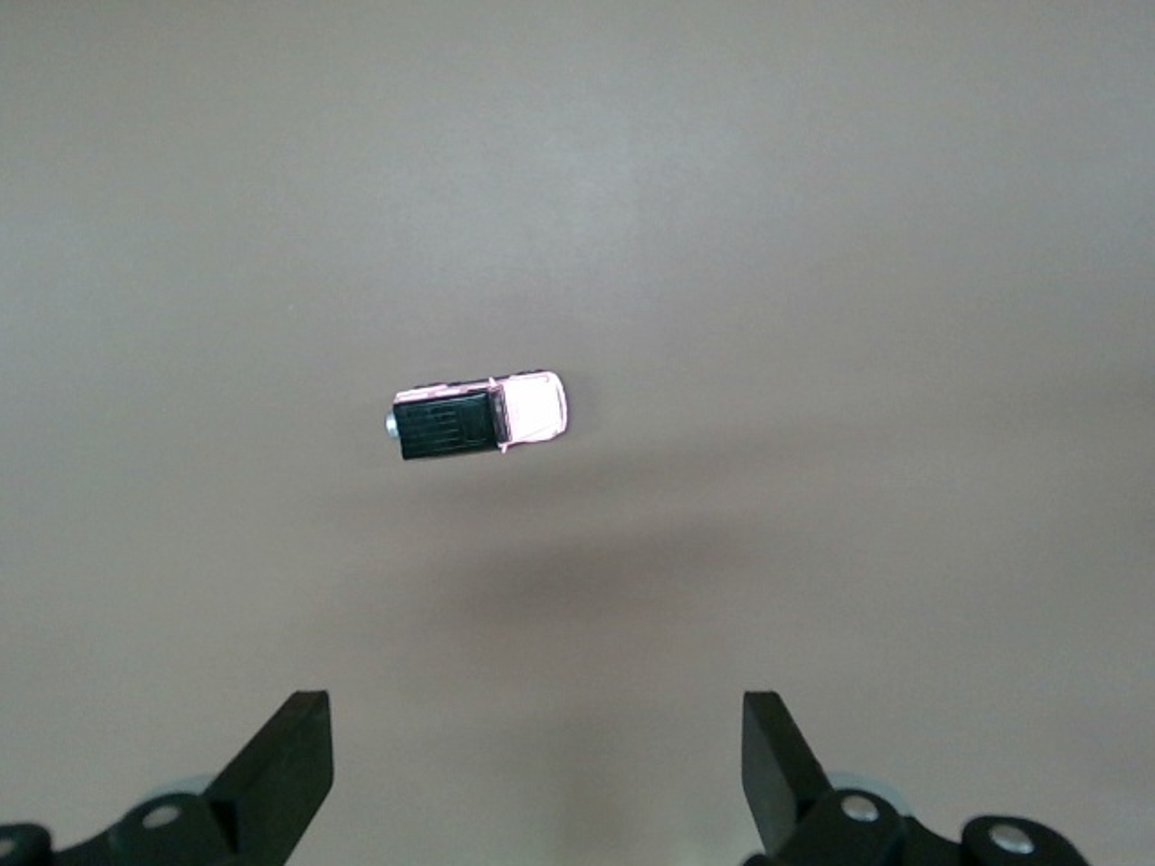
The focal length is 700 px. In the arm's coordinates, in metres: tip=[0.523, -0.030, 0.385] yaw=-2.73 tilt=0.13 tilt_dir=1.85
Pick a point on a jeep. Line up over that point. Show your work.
Jeep: at (479, 412)
Spot straight below the gripper: (578, 412)
Gap right in the picture ≈ -0.070 m
Gap up in the picture ≈ 0.009 m
Picture right, in the arm's axes = (cos(yaw), sin(yaw)) = (cos(-2.73), sin(-2.73)) = (-0.916, -0.400)
Picture up, in the arm's axes = (-sin(yaw), cos(yaw)) = (0.400, -0.916)
Move = gap right · picture right + gap up · picture up = -0.070 · (-0.916, -0.400) + 0.009 · (0.400, -0.916) = (0.068, 0.020) m
Target = tip + move = (0.523, -0.030) + (0.068, 0.020) = (0.591, -0.010) m
Distance to move = √(0.068² + 0.020²) = 0.071 m
Lined up before moving (within 0.02 m)? 0.071 ≥ 0.02, so no
